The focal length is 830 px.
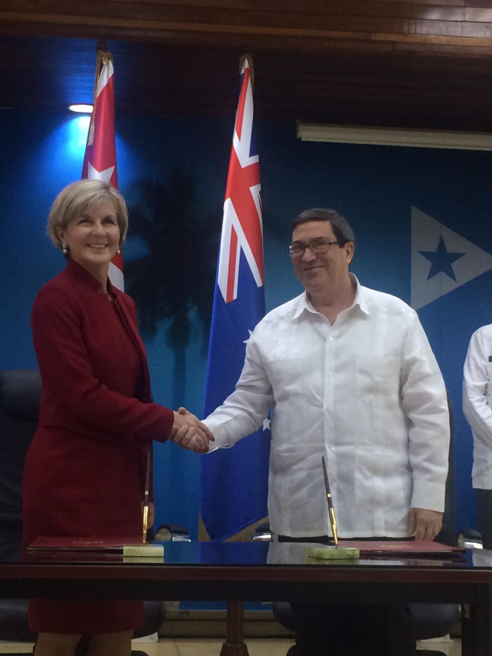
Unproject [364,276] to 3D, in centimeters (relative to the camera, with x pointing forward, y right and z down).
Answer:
(488, 70, -31)

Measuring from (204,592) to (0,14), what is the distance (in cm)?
300

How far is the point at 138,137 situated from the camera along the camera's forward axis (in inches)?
189

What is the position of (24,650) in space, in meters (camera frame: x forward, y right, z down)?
(4.07, -1.09, 1.58)

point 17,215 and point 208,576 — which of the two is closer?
point 208,576

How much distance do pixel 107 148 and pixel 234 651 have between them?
2168mm

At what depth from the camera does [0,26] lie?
3.63 metres

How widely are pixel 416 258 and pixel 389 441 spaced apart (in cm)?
281

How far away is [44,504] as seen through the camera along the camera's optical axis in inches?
73.7

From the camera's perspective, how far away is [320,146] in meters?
4.90

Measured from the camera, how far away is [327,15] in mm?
3704

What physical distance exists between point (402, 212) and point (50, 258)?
6.80 ft

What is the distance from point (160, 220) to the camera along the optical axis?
4.76m

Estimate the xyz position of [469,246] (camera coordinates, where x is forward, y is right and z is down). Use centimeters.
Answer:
(497, 134, -49)

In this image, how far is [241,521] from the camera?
3380mm

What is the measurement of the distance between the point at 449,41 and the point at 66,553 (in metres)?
3.11

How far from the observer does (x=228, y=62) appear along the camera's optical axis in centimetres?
397

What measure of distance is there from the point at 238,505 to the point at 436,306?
6.94ft

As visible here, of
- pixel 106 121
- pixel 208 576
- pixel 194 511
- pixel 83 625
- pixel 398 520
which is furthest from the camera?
pixel 194 511

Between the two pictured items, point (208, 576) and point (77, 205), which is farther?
point (77, 205)

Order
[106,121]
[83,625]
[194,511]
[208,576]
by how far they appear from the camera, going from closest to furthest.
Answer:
[208,576] < [83,625] < [106,121] < [194,511]

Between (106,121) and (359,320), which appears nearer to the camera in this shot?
(359,320)

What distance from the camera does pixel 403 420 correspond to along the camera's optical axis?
7.63ft
